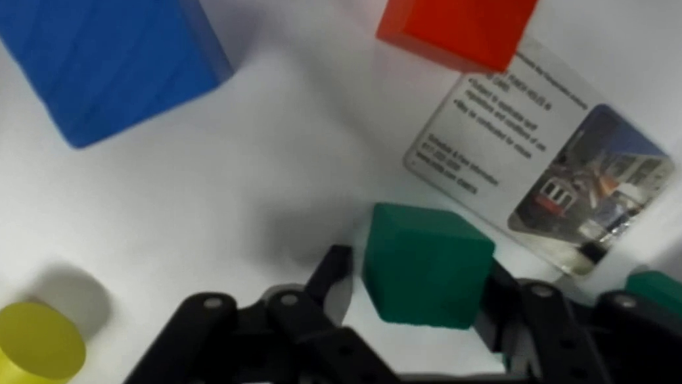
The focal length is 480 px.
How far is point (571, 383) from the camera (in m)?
0.085
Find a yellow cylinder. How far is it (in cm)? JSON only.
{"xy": [11, 369], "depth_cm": 13.4}
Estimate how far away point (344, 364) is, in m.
0.091
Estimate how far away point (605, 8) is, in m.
0.146
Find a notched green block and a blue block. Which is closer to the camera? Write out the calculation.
Notched green block: at (429, 250), depth ≈ 13.1 cm
Blue block: at (104, 30), depth ≈ 8.2 cm
Depths: 8.2 < 13.1
Closer to the camera: blue block
